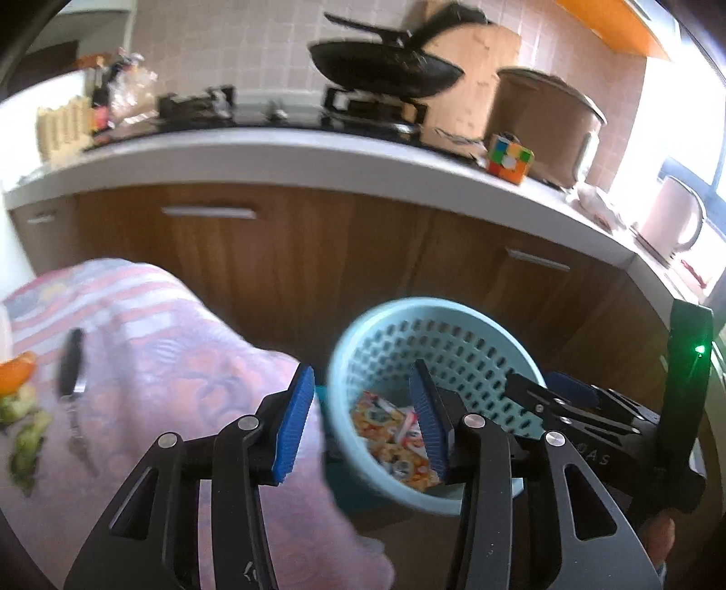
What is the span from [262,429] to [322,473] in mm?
137

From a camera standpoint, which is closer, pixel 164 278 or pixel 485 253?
pixel 164 278

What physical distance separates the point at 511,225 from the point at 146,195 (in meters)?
0.510

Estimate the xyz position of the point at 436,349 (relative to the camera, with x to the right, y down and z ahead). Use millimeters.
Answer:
(109, 74, 410)

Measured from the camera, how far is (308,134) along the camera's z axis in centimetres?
30.4

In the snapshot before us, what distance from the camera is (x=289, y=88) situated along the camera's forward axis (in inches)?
24.99

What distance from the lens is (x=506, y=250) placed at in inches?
14.80

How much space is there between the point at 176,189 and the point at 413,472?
49.7 centimetres

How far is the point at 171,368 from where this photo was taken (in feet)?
0.568

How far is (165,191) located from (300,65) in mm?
621

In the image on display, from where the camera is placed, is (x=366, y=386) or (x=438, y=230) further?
(x=366, y=386)

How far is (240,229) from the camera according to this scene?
344mm

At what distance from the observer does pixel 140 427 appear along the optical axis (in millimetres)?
131

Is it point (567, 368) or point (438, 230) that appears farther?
point (567, 368)

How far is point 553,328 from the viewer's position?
509 millimetres

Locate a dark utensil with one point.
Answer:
[72,372]

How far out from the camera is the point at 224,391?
0.585ft

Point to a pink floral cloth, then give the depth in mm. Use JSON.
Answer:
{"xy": [135, 344], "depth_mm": 172}

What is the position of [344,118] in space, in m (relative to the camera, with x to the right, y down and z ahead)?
(-0.037, -0.332, 0.433)
